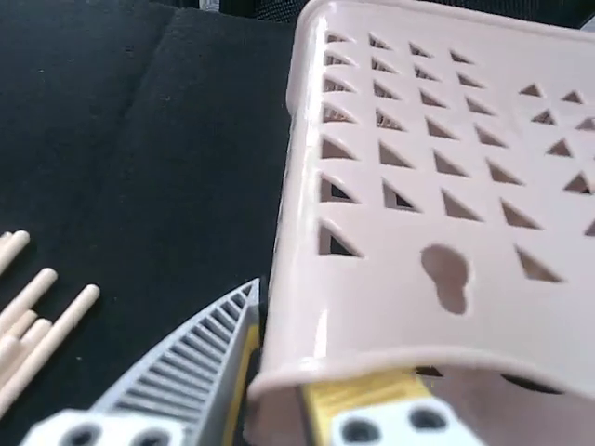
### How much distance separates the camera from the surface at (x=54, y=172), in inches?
7.9

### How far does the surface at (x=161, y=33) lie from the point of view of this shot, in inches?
10.9

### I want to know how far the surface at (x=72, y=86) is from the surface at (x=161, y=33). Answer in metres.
0.072

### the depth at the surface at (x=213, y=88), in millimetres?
252

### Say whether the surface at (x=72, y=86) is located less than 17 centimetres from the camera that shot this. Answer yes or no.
No.

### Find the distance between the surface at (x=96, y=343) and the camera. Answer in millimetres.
155

